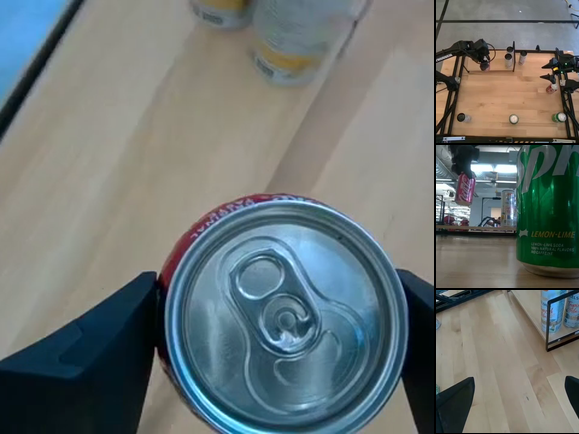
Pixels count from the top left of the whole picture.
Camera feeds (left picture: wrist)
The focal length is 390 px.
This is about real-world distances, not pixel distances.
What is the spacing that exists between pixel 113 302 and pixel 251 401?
0.119ft

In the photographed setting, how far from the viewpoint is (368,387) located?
3.26 inches

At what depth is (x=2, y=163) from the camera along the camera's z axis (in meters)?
0.31

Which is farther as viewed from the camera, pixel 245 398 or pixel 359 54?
pixel 359 54

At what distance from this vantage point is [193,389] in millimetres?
82

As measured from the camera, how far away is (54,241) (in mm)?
300

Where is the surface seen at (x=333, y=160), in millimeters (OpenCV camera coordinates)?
(102, -50, 341)

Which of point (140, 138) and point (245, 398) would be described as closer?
point (245, 398)

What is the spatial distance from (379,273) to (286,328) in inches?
0.98

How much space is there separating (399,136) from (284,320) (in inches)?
12.16

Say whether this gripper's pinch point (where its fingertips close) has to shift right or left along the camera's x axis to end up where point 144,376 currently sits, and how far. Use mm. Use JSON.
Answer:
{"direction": "left", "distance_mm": 28}

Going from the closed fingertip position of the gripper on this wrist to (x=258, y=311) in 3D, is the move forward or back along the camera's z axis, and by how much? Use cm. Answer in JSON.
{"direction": "back", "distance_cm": 2.4}

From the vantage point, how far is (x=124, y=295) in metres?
0.09

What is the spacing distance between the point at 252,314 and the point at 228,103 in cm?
24.4

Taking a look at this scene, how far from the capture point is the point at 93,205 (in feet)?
0.99

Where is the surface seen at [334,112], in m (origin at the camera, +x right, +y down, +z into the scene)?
(0.104, -0.092, 0.344)

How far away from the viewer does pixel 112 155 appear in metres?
0.30

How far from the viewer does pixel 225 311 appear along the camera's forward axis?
8.6 cm

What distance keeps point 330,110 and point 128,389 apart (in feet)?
1.05

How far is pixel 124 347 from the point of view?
0.246 ft

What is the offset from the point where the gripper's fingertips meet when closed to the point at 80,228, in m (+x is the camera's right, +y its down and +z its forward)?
(-0.116, -0.011, 0.191)

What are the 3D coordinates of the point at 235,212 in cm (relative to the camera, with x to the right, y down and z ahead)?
(0.4, -0.1, 8.9)

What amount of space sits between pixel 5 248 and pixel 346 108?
0.31 metres

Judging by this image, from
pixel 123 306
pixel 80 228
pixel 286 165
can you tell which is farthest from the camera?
pixel 286 165

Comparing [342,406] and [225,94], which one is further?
[225,94]

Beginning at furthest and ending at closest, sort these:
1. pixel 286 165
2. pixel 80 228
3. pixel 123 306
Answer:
pixel 286 165, pixel 80 228, pixel 123 306

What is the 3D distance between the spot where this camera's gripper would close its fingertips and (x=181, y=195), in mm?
198
